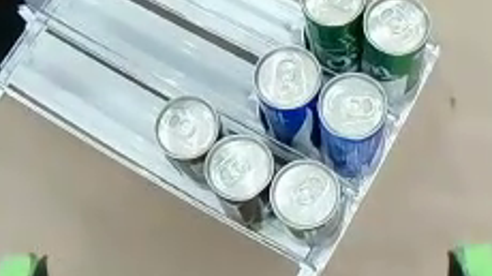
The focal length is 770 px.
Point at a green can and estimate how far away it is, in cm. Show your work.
Position in the image: (398, 20)
Edge pixels: (365, 46), (425, 49)
Size in pixels = √((425 - 365)² + (49 - 46)²) = 60 px
Real size ≈ 4.6 cm
Distance = focal length · real size / size in pixels = 770 · 4.6 / 60 = 59.0 cm
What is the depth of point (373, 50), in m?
0.585
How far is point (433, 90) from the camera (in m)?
0.705
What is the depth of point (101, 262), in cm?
67.6
